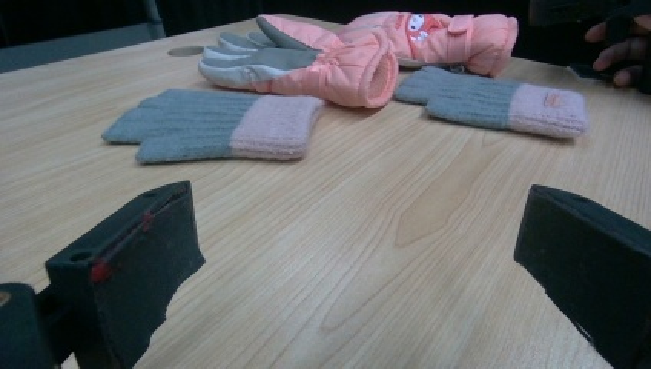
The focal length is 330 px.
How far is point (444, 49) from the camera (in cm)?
35.0
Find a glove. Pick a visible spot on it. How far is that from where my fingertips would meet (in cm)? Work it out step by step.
Where the fingertips would meet: at (353, 206), depth ~ 11.4 cm
Glove: at (473, 100), depth ~ 28.2 cm
Ahead = object depth - fingertip depth = 28.2 - 11.4 = 16.8 cm
Right of the fingertips ~ 11.6 cm
Down from the fingertips ~ -7.9 cm
Straight-line distance = sqrt(ahead**2 + right**2 + down**2) = sqrt(16.8**2 + 11.6**2 + (-7.9)**2) = 21.9 cm
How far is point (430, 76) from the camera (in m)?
0.331
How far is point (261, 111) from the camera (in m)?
0.259
